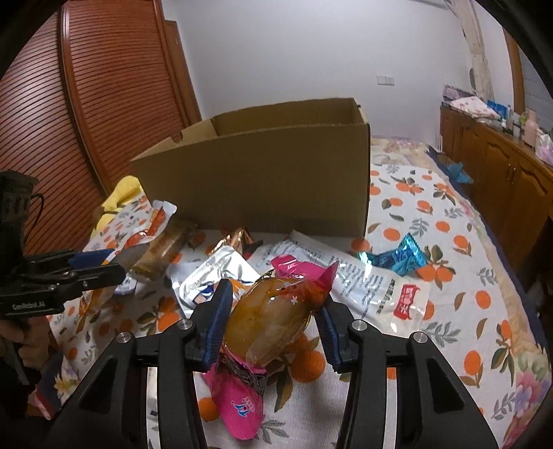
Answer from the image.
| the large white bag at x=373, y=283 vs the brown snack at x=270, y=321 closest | brown snack |
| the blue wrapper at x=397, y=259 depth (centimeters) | 16.6 |
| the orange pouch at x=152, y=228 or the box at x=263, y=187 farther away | box |
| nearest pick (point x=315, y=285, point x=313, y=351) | point x=315, y=285 |
